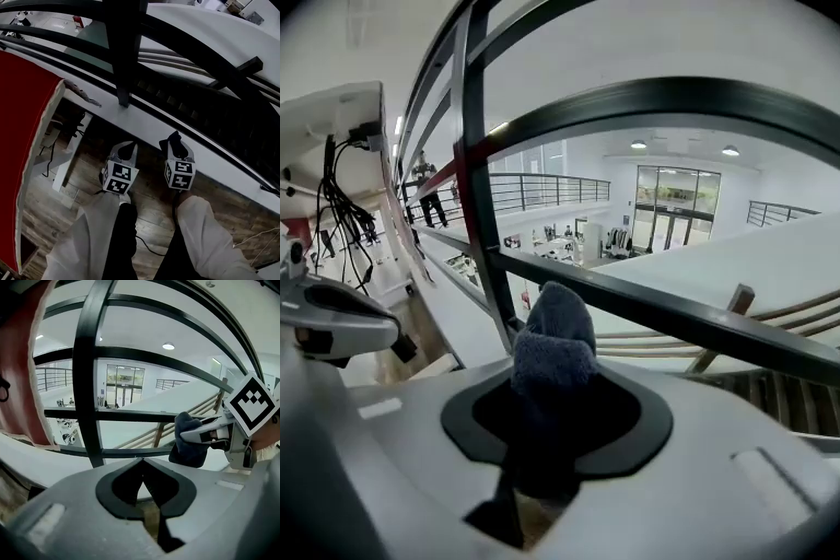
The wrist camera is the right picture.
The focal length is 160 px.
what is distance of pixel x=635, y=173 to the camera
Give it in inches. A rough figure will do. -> About 235 inches
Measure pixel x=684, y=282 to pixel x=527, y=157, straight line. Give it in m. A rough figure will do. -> About 6.34 meters
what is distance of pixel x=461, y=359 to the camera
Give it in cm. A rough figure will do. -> About 44 centimeters
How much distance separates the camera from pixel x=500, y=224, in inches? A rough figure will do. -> About 119 inches
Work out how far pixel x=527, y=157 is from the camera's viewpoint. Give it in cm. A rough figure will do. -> About 516 centimeters
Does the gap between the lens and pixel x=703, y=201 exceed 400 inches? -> No
